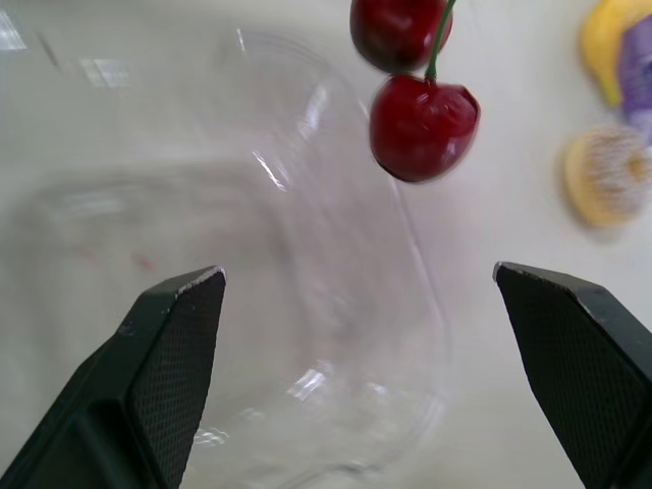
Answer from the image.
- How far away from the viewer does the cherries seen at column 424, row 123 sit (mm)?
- approx. 99mm
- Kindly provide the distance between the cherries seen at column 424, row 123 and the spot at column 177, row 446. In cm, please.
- approx. 8.7cm
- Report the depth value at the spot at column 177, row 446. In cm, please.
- approx. 6.8cm
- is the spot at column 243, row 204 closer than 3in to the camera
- no
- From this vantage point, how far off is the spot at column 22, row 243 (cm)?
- approx. 15.1cm
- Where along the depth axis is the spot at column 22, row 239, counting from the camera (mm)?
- approx. 151mm
